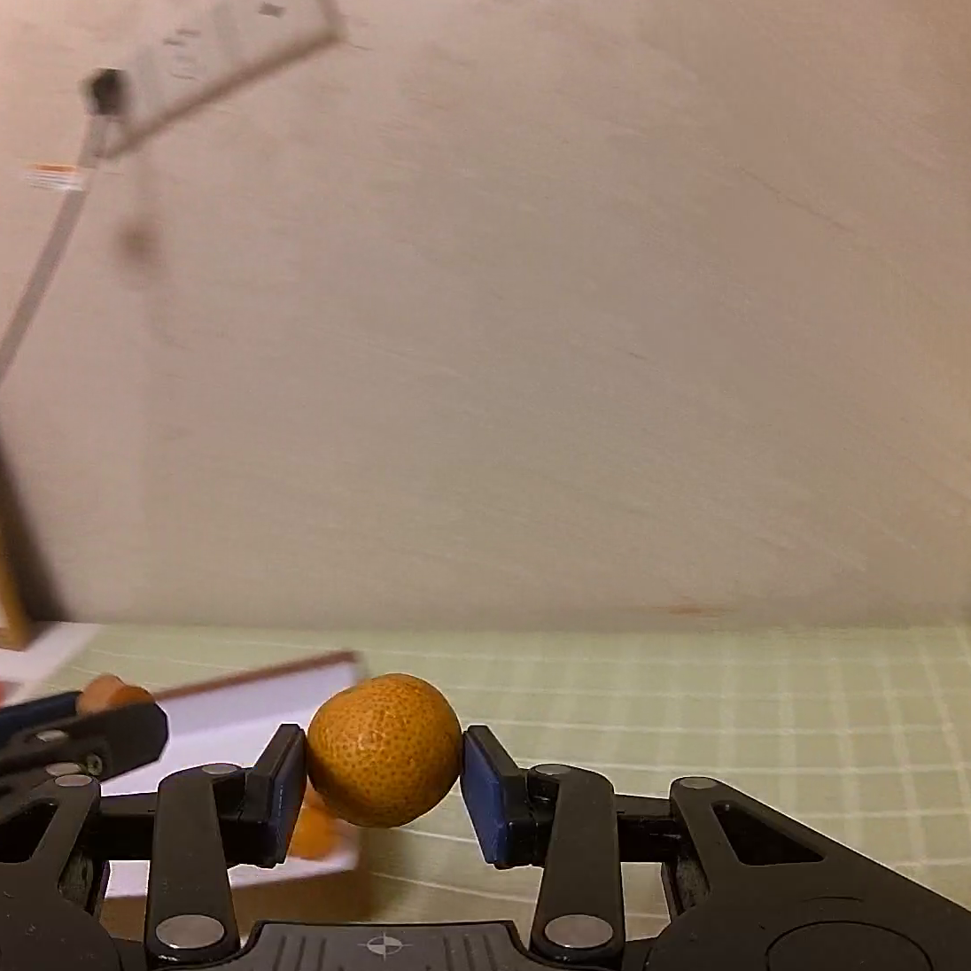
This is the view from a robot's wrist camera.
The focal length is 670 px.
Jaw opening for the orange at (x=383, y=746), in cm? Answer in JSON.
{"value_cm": 3.2}
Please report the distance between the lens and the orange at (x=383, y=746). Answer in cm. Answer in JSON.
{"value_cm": 12.5}
